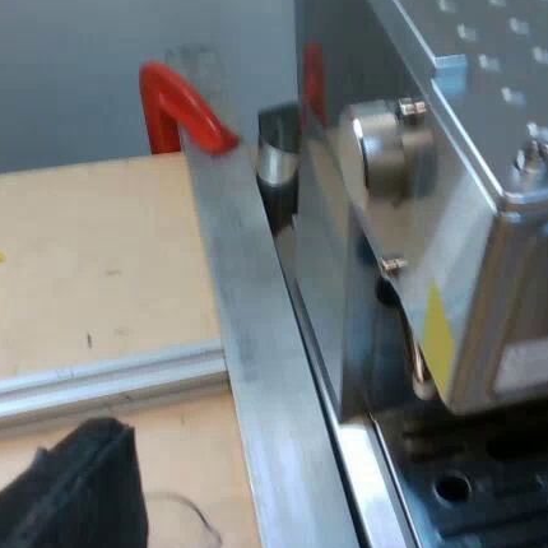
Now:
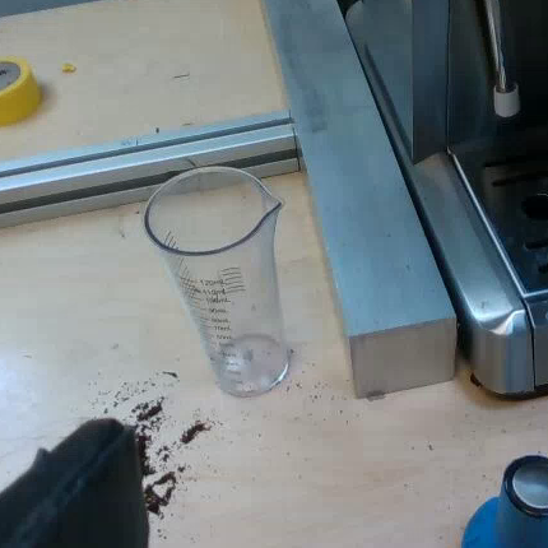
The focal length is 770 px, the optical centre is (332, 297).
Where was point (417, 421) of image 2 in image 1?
out of view
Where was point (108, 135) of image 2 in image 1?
[39, 343]
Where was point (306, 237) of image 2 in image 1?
[235, 475]
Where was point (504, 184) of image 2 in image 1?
[420, 460]
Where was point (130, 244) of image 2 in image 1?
hidden
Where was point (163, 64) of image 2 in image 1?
[94, 257]
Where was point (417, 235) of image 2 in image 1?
[342, 513]
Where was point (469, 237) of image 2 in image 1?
[390, 519]
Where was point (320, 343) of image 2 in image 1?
out of view
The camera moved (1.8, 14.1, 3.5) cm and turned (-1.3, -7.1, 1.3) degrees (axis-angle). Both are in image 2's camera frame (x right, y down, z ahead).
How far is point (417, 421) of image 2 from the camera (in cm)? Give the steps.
Same point in image 1: out of view, so can't triangulate
Depth ~ 37.8 cm
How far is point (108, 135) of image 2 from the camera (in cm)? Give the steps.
Same point in image 1: (39, 343)
Lens distortion: small
Without the rotation = (39, 343) rotated by (1.3, 7.1, -1.3) degrees = (145, 329)
Shift in y = 329 - 135 = 194 px
Pixels from centre = 329 - 297 = 32 px
Depth = (focal length * move down - pixels from centre * move ahead) / shift = (770 * 14.1 - 32 * 3.5) / 194 = (10857 - 112) / 194 = 10745 / 194 = 55.4 cm
